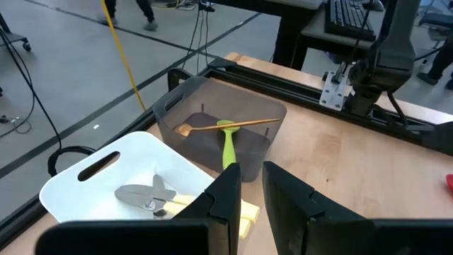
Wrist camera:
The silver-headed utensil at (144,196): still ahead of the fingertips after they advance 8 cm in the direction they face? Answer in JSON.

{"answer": true}

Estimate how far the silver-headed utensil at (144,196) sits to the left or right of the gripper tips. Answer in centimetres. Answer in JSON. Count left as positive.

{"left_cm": 12.4}

